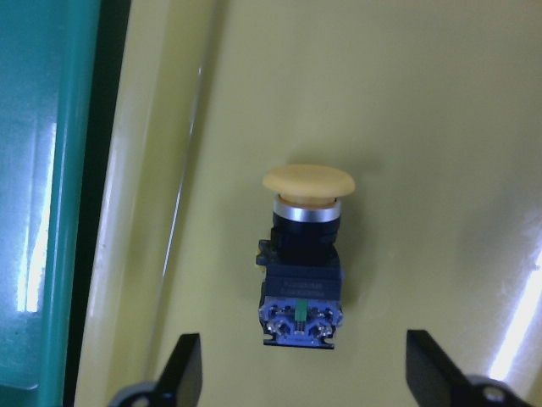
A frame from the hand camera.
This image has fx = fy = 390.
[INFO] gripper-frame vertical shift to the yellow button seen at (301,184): 6.5 centimetres up
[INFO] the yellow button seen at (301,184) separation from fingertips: 6.5 centimetres
